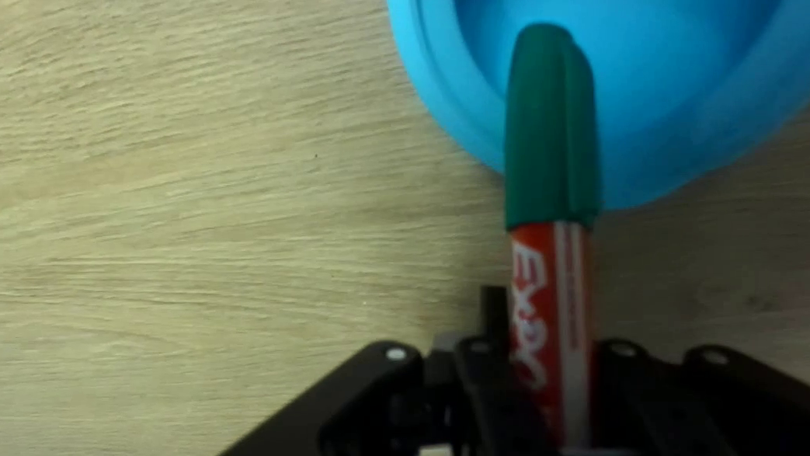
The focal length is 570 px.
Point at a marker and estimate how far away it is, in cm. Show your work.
Location: (551, 130)
Edge pixels: (510, 236), (590, 236)
Apparent size = 590 - 510 = 80 px
Real size ≈ 1.8 cm
Depth = focal length · real size / apparent size = 570 · 1.8 / 80 = 12.8 cm
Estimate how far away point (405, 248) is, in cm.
25.3
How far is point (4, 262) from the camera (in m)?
0.29
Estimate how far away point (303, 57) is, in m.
0.22
